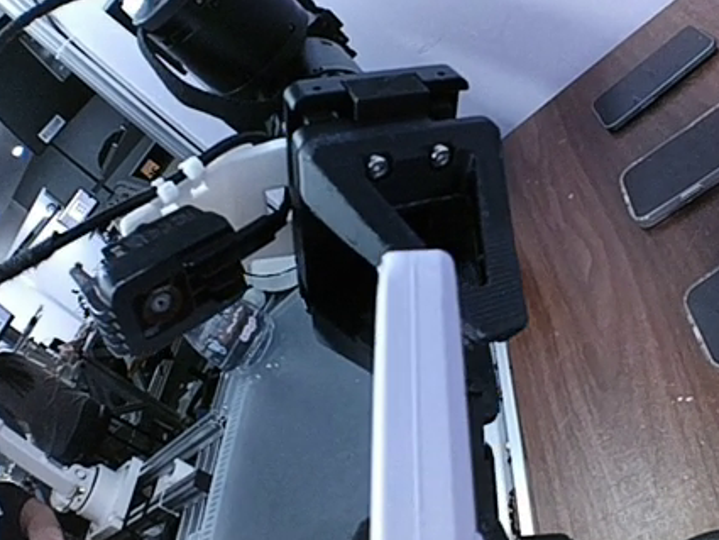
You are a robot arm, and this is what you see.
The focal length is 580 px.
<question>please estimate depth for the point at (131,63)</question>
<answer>74.0 cm</answer>
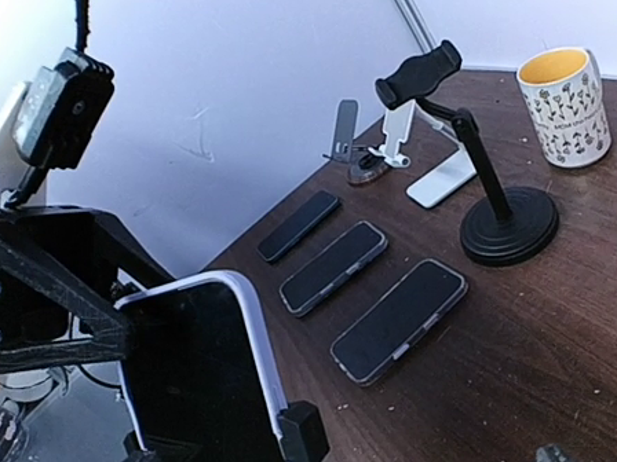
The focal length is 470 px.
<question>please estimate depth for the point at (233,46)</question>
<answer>79.8 cm</answer>
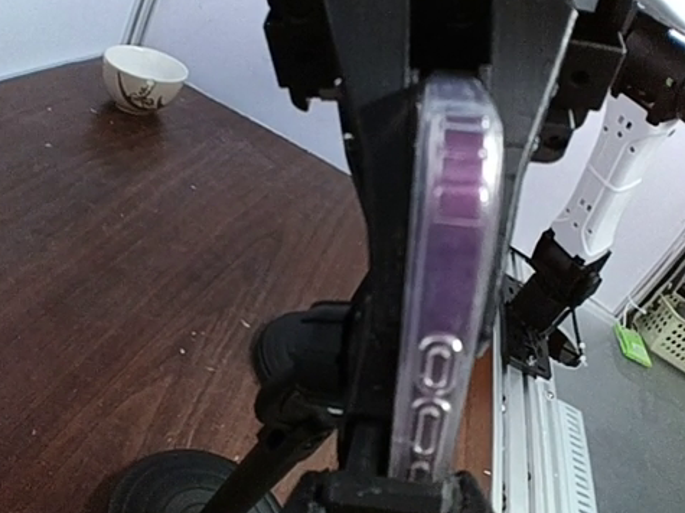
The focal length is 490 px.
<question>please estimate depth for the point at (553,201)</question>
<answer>73.4 cm</answer>
